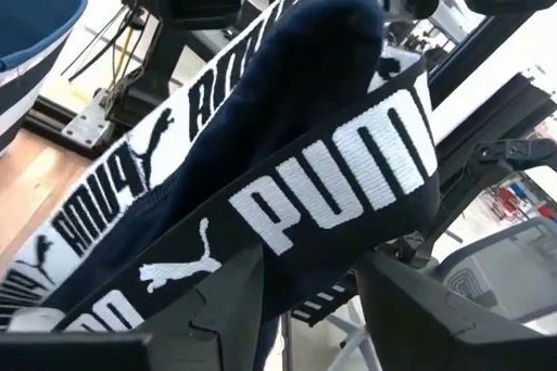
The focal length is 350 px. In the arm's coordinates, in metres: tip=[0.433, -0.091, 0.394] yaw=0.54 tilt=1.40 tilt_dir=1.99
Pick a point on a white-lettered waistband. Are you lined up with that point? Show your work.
White-lettered waistband: pixel (341, 184)
Where the gripper would land, going straight down: (311, 259)
Gap right in the picture ≈ -0.009 m (as if seen from straight overhead; perspective puts the point's pixel right of the landing spot)
Gap up in the picture ≈ 0.002 m
Picture right, in the arm's axes = (cos(yaw), sin(yaw)) = (cos(0.54), sin(0.54)) = (0.858, 0.514)
Picture up, in the arm's axes = (-sin(yaw), cos(yaw)) = (-0.514, 0.858)
Move = gap right * picture right + gap up * picture up = -0.009 * (0.858, 0.514) + 0.002 * (-0.514, 0.858) = (-0.009, -0.003) m
New position = tip + move = (0.433, -0.091) + (-0.009, -0.003) = (0.424, -0.094) m
Distance to move = sqrt((-0.009)^2 + (-0.003)^2) = 0.009 m
Lined up (within 0.02 m)? 0.009 < 0.02, so yes
